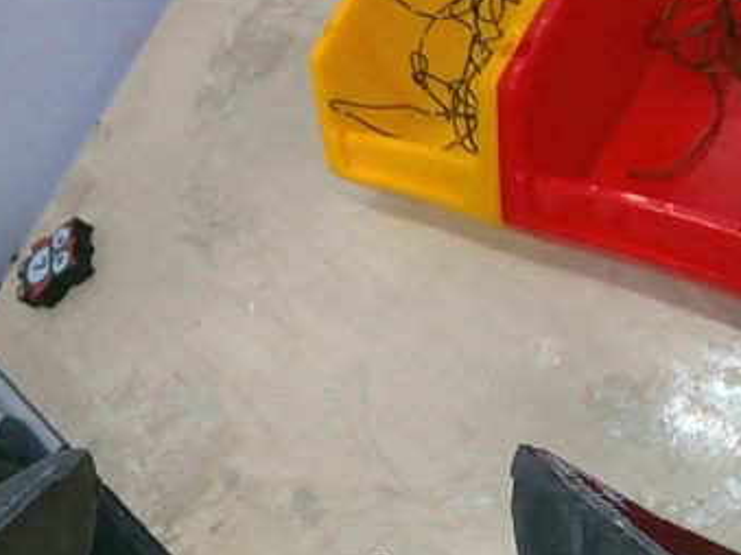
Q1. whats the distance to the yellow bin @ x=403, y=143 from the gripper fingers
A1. About 30.1 cm.

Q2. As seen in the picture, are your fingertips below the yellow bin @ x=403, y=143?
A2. Yes.

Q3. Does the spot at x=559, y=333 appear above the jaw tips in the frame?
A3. Yes.

